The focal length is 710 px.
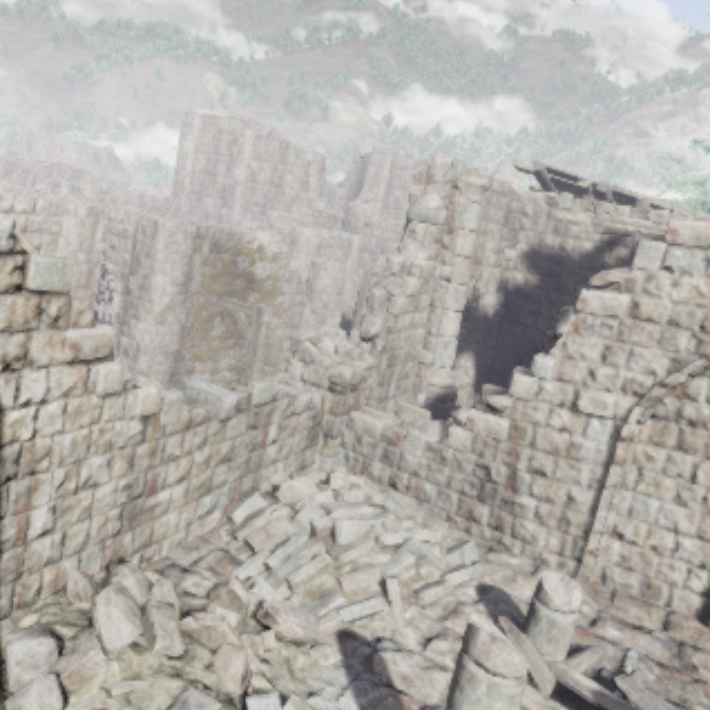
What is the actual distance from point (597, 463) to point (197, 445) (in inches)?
257

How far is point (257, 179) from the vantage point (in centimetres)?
4476

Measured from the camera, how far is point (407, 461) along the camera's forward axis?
13939 mm

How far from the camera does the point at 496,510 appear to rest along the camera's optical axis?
1321cm

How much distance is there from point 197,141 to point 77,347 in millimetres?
42648

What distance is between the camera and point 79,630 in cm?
779

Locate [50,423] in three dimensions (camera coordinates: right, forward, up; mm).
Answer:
(-3440, 7819, -746)

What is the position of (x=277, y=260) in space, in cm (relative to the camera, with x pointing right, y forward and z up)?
(-299, 2656, 365)

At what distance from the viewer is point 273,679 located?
8.24 metres

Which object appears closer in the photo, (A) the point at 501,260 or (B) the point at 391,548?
(B) the point at 391,548

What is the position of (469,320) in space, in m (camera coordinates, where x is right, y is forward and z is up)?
(3.34, 21.84, 1.13)

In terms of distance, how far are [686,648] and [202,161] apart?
42.6 metres

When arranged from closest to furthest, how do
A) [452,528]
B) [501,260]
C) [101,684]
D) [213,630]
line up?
[101,684], [213,630], [452,528], [501,260]

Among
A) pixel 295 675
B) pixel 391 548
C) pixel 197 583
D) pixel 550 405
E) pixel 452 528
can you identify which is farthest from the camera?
pixel 452 528

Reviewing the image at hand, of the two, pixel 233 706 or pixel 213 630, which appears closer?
pixel 233 706

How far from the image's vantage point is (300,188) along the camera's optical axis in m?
43.2

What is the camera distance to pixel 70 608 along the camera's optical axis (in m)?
8.46

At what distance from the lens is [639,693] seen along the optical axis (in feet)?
31.0

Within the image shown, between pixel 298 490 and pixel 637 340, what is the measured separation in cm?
601

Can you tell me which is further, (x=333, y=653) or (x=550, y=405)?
(x=550, y=405)

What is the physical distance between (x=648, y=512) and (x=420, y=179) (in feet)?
29.6

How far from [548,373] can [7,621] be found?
8849mm

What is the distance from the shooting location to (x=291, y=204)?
43.6 metres
